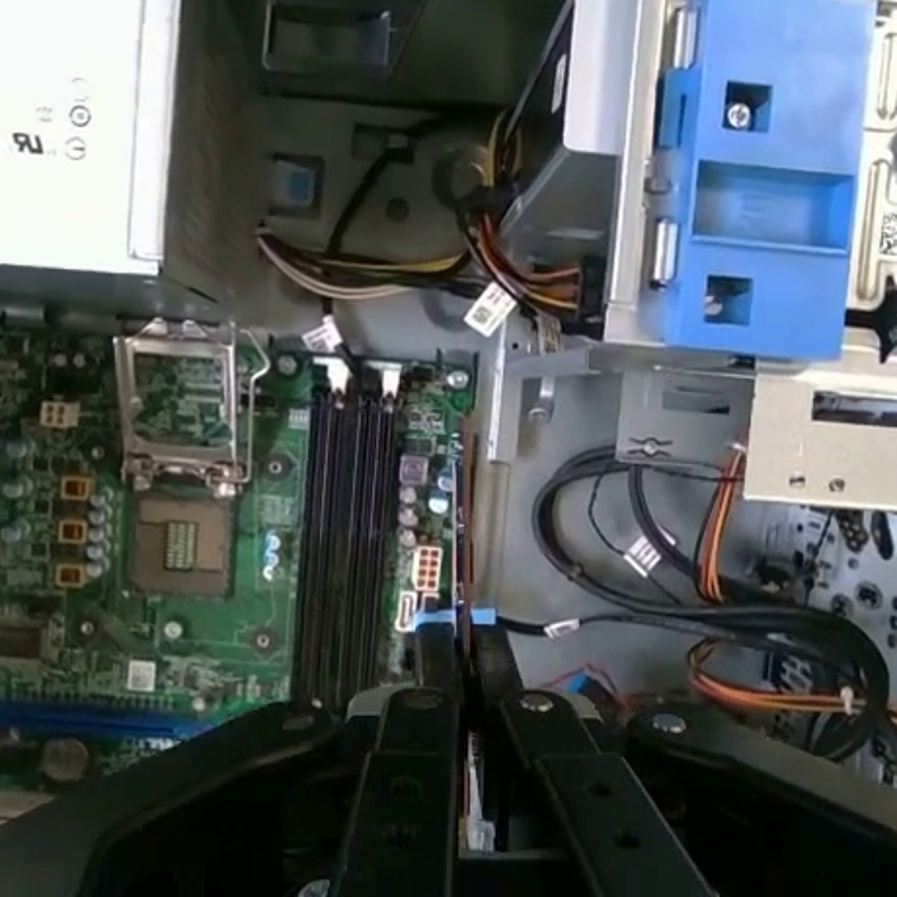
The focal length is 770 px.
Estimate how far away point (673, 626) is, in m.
0.32
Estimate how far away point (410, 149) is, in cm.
32.9
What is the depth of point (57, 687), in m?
0.33
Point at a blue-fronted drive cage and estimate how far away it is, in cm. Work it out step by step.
Location: (759, 156)
Edges: (655, 159), (856, 180)
Span in pixels = √((856 − 655)² + (180 − 159)²) = 202 px
Actual span ≈ 4.6 cm
Depth = focal length × actual span ÷ span in pixels = 770 × 4.6 ÷ 202 = 17.5 cm
